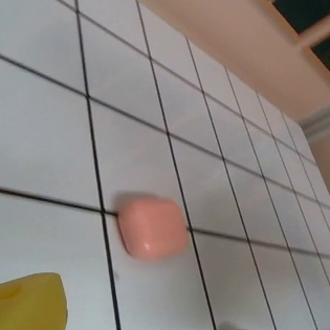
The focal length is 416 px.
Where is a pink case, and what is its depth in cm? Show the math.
Position in the image: (151, 225)
Opposite edges: (144, 197), (161, 258)
Size in pixels = sqrt((161 - 144)**2 + (258 - 197)**2) = 63 px
Physical size ~ 4.4 cm
Distance = focal length * physical size / size in pixels = 416 * 4.4 / 63 = 29.1 cm
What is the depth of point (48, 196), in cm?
25.2
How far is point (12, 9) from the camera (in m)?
0.31
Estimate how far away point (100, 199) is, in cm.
28.8
